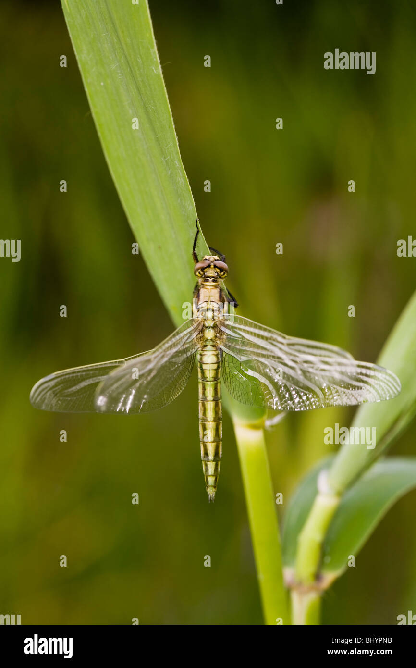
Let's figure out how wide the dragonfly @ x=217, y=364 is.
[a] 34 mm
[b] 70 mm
b
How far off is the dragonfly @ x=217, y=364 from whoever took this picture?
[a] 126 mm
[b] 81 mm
a
